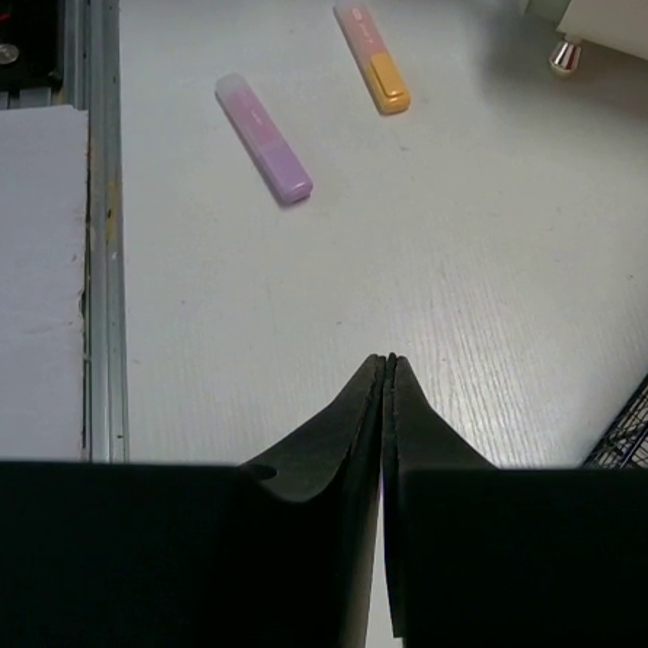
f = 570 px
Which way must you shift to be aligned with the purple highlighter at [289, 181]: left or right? left
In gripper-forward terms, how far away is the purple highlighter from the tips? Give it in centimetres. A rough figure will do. 23 cm
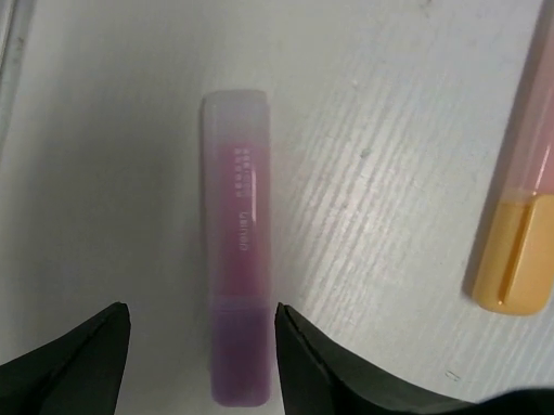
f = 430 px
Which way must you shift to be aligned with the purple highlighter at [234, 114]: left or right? right
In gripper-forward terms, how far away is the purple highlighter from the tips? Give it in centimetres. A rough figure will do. 6 cm
